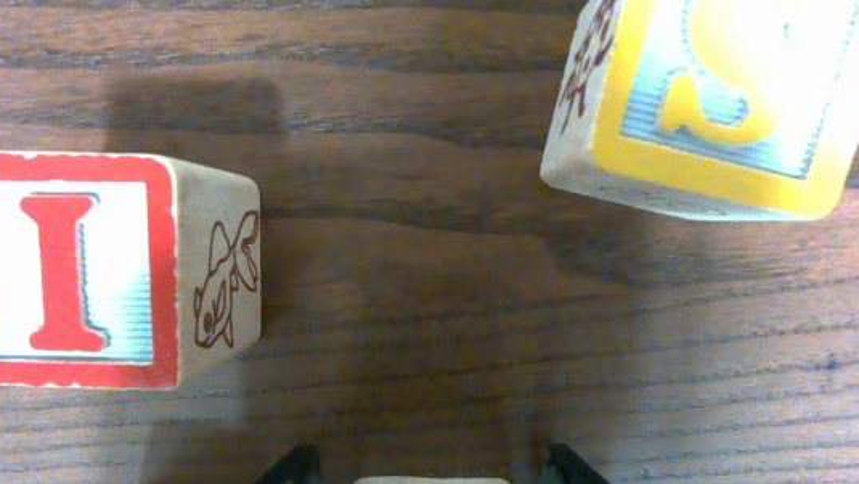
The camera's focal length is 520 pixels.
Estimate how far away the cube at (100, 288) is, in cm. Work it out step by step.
Actual size ≈ 2.9 cm
Opposite edges: (99, 386), (103, 155)
Size in the image = √((103 - 99)² + (386 - 155)²) = 231 px
Distance = focal length · actual size / size in the image = 520 · 2.9 / 231 = 6.5 cm
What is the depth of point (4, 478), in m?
0.101
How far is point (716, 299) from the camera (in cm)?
9.2
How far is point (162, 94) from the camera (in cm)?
9.1
